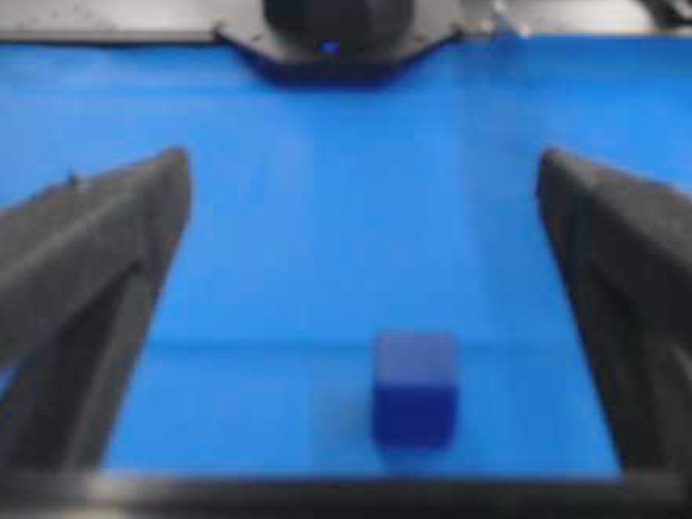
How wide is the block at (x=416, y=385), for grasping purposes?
3.8 cm.
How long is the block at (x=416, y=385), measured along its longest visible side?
5.4 cm.
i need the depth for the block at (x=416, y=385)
45.7 cm.
